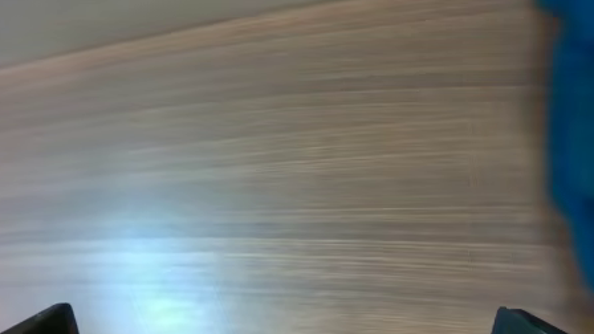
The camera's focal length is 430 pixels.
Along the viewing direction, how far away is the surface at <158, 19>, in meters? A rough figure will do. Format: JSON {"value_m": 0.45}
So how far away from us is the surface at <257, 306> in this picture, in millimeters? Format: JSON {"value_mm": 329}
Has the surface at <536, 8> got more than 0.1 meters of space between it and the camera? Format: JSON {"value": true}
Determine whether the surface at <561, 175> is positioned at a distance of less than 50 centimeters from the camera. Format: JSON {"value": true}
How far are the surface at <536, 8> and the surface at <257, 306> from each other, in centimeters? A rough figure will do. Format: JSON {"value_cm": 32}
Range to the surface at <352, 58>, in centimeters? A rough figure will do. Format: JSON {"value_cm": 38}
